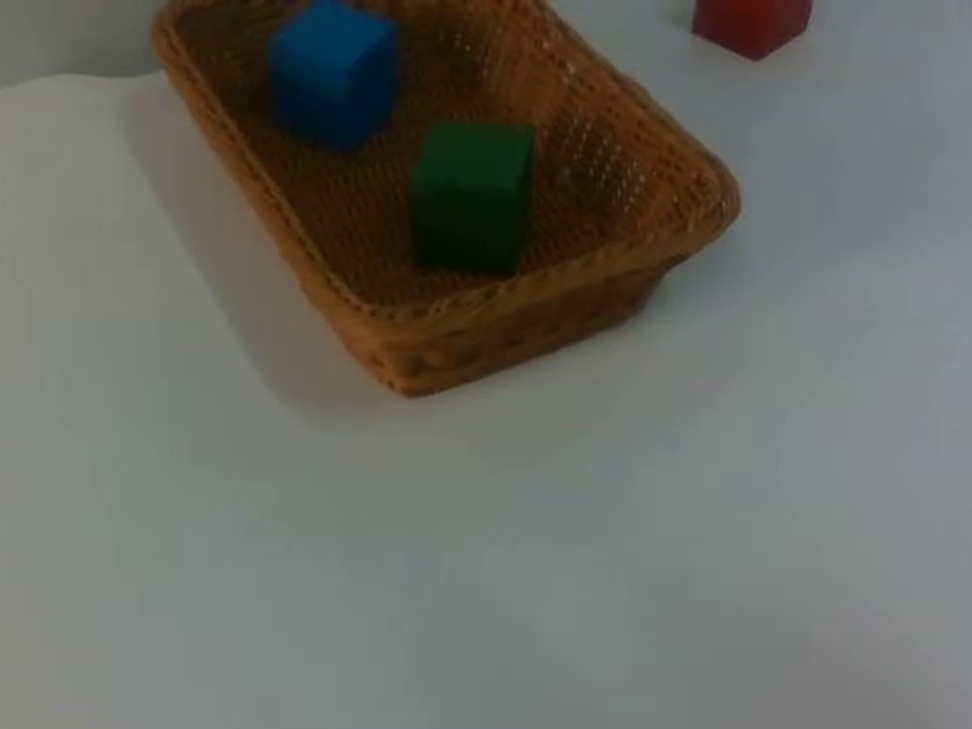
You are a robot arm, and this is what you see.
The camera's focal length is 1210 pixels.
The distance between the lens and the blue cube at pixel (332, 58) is 61.5 cm.
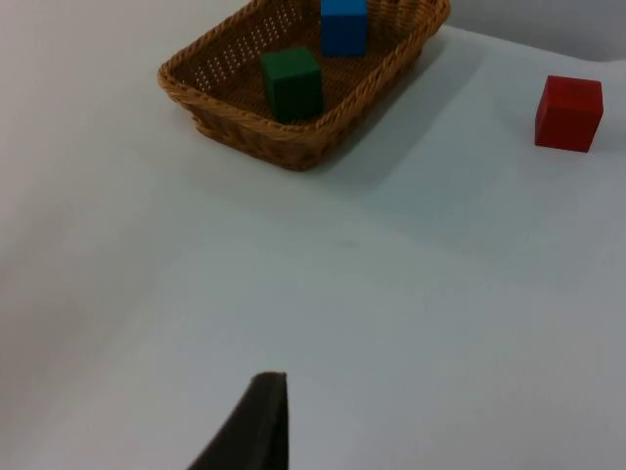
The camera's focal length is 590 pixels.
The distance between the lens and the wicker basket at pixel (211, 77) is 62.5 cm.
